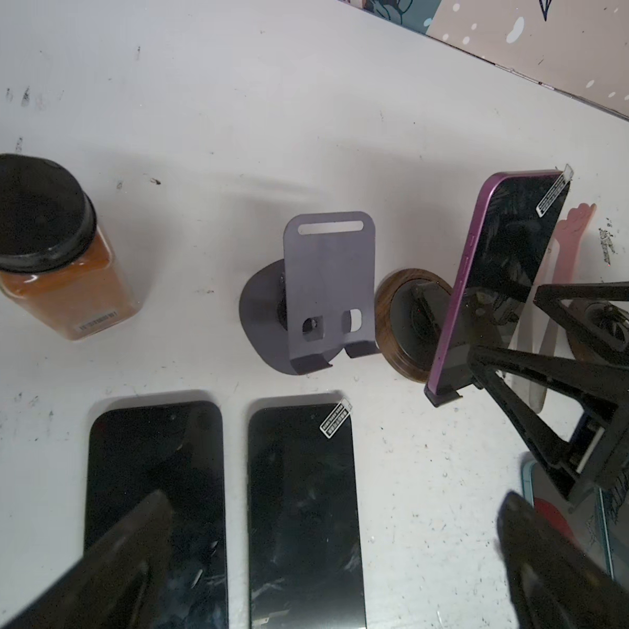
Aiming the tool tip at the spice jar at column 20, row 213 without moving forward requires 11.3 centimetres left and 5.8 centimetres up.
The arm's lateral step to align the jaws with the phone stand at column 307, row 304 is 1.1 centimetres left.
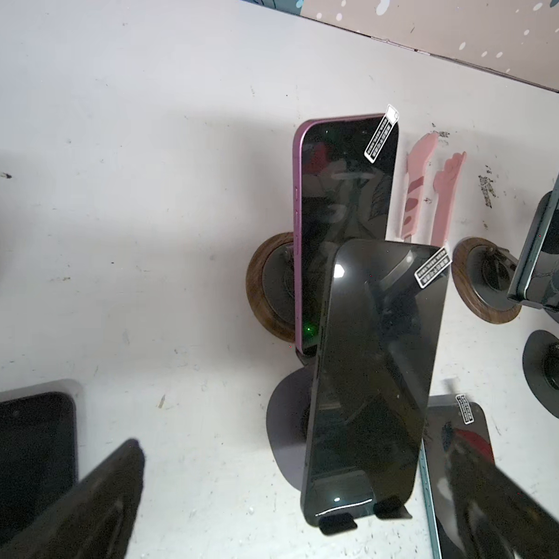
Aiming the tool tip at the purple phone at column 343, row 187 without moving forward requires 3.1 centimetres right and 4.8 centimetres up.
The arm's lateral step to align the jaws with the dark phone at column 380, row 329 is 4.6 centimetres right.
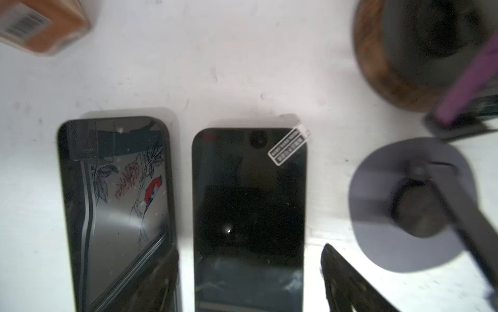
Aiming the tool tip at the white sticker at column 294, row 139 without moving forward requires 3.0 centimetres right and 4.7 centimetres up.
